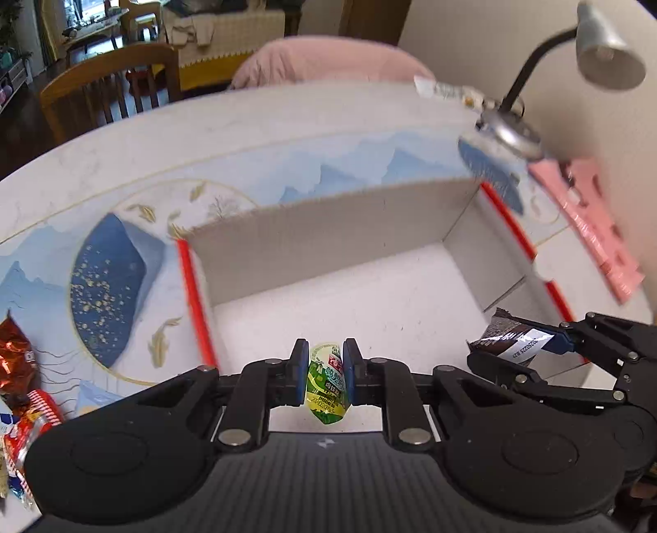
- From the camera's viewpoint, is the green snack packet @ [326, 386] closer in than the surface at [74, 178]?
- yes
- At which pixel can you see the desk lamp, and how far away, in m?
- [513, 130], 0.527 metres
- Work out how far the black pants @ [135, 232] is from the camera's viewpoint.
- no black pants visible
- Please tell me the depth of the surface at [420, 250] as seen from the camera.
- ~0.342 metres
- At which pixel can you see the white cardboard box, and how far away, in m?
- [329, 245], 0.266 metres
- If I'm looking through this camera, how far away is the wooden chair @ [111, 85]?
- ~0.601 metres
